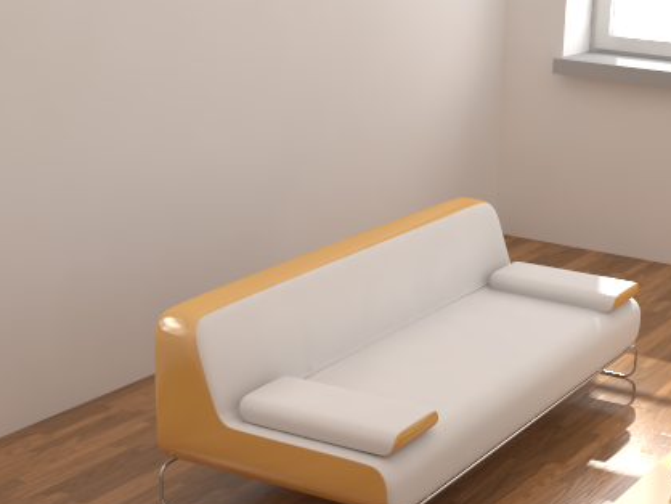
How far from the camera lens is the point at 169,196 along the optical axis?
5.57 meters

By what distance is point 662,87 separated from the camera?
7205 mm

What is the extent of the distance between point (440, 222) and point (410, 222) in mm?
149

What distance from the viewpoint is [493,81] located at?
25.0 ft

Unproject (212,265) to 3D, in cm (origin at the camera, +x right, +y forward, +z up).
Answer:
(-49, 586, -6)

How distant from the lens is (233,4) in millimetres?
5712

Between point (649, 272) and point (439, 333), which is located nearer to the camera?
point (439, 333)

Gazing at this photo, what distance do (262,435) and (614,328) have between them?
5.74 feet

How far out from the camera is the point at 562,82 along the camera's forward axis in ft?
24.6

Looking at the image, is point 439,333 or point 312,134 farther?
point 312,134

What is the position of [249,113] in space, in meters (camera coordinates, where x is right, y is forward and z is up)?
(-0.34, 5.90, 0.56)

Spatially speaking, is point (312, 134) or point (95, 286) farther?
point (312, 134)

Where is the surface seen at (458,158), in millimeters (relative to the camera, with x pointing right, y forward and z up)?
(640, 7441, 487)

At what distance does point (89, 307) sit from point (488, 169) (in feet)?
10.1

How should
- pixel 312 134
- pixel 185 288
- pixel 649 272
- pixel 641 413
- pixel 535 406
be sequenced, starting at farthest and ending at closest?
pixel 649 272, pixel 312 134, pixel 185 288, pixel 641 413, pixel 535 406

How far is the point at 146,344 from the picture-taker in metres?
5.59

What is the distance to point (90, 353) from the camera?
533 centimetres

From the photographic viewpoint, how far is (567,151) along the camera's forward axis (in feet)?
24.9

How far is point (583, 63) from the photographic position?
24.1 feet

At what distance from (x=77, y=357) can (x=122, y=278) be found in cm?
35

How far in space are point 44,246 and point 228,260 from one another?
1051 millimetres

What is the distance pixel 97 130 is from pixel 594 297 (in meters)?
1.92

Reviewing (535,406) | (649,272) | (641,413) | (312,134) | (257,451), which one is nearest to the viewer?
(257,451)
